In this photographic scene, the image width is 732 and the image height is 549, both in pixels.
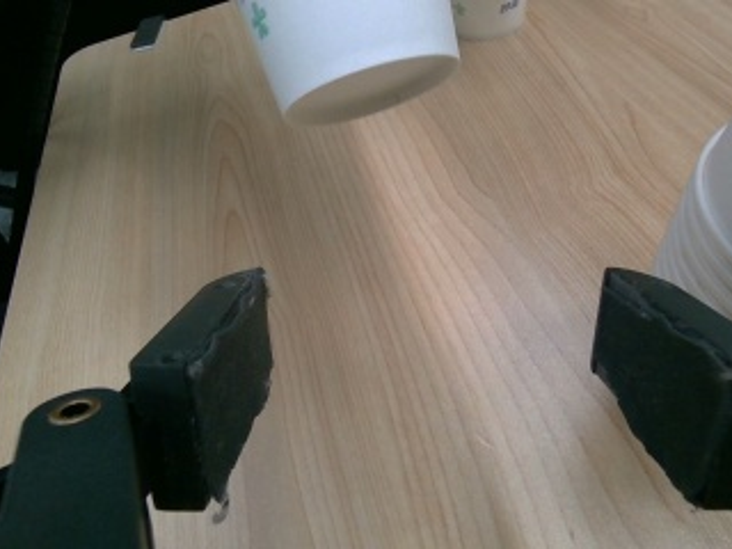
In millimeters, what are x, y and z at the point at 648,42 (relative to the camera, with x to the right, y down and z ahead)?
(174, -143, 294)

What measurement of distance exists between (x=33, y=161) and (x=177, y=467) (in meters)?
0.385

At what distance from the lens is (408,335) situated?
8.31 inches

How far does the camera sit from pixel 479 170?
0.259 meters

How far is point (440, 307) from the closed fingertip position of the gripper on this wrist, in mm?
106

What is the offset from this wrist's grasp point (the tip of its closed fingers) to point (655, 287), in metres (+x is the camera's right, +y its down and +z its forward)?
(0.038, -0.004, -0.024)

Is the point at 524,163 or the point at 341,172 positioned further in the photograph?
the point at 341,172

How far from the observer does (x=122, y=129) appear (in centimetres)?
34.8

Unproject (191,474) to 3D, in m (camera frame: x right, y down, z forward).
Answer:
(-0.024, 0.028, 0.070)

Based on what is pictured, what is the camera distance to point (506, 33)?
32.4cm

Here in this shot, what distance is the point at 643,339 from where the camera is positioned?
0.269 ft

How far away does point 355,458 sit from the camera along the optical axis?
18.6 centimetres

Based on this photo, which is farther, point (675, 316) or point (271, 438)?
point (271, 438)

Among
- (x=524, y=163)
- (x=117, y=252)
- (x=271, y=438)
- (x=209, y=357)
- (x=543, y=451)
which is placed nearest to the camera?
(x=209, y=357)

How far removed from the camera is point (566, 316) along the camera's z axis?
201mm

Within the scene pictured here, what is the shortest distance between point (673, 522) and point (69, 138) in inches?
15.84

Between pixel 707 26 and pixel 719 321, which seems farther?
pixel 707 26

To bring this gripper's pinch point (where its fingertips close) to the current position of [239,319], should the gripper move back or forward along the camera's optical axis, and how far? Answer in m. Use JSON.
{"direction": "back", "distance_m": 0.028}

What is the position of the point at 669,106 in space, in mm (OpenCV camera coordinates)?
(164, -91, 259)

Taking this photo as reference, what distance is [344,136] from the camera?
0.298 m

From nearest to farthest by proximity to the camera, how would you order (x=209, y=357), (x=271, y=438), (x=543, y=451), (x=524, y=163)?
(x=209, y=357)
(x=543, y=451)
(x=271, y=438)
(x=524, y=163)

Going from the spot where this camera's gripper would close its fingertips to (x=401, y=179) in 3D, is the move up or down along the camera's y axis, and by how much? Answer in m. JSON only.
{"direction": "up", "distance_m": 0.057}

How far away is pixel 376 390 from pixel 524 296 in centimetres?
7.5

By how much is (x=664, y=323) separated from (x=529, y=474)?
0.112 metres

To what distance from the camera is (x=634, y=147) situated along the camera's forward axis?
0.247 meters

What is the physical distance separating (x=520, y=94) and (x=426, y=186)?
0.089 m
